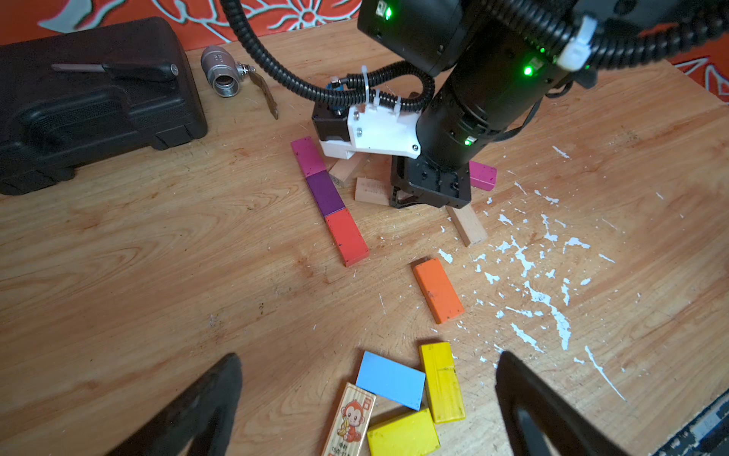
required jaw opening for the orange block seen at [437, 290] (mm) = 33
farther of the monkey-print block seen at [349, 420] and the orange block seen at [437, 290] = orange block
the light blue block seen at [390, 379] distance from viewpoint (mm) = 235
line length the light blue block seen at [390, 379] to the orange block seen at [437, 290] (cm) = 9.4
